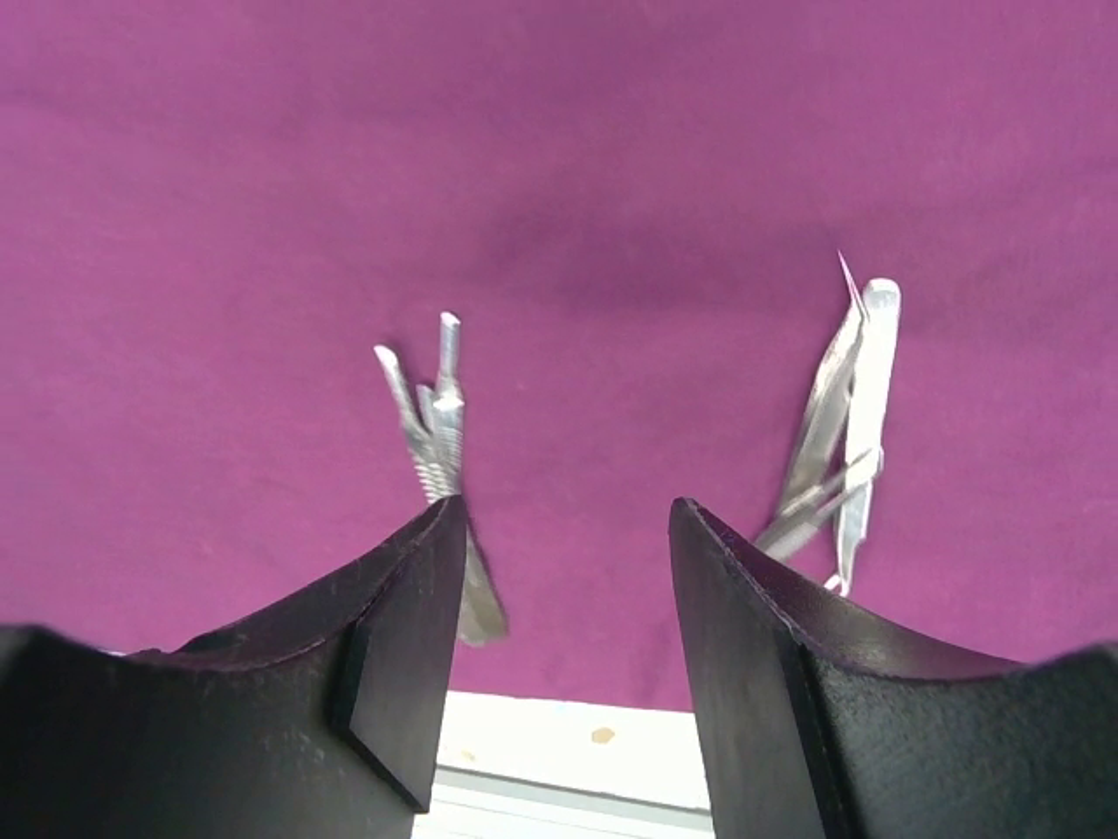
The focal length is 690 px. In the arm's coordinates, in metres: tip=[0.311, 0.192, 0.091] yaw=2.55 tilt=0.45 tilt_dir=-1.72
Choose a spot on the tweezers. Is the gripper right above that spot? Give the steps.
Tweezers: pixel (432, 432)
Spot straight below the gripper: (619, 376)
Gap right in the picture ≈ -0.065 m
Gap up in the picture ≈ -0.027 m
Picture right, in the arm's axes = (cos(yaw), sin(yaw)) = (cos(2.55), sin(2.55)) = (-0.830, 0.558)
Picture up, in the arm's axes = (-sin(yaw), cos(yaw)) = (-0.558, -0.830)
Move = gap right × picture right + gap up × picture up = -0.065 × (-0.830, 0.558) + (-0.027) × (-0.558, -0.830) = (0.069, -0.014) m
New position = tip + move = (0.311, 0.192) + (0.069, -0.014) = (0.380, 0.178) m
Length of the move = √(0.069² + (-0.014)²) = 0.070 m
Lined up (within 0.02 m)? 0.070 ≥ 0.02, so no
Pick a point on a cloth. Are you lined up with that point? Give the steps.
Cloth: pixel (254, 191)
Spot straight below the gripper: (619, 376)
Gap right in the picture ≈ -0.113 m
Gap up in the picture ≈ 0.054 m
Picture right, in the arm's axes = (cos(yaw), sin(yaw)) = (cos(2.55), sin(2.55)) = (-0.830, 0.558)
Picture up, in the arm's axes = (-sin(yaw), cos(yaw)) = (-0.558, -0.830)
Move = gap right × picture right + gap up × picture up = -0.113 × (-0.830, 0.558) + 0.054 × (-0.558, -0.830) = (0.064, -0.108) m
New position = tip + move = (0.311, 0.192) + (0.064, -0.108) = (0.375, 0.084) m
Length of the move = √(0.064² + (-0.108)²) = 0.126 m
Lined up (within 0.02 m)? 0.126 ≥ 0.02, so no
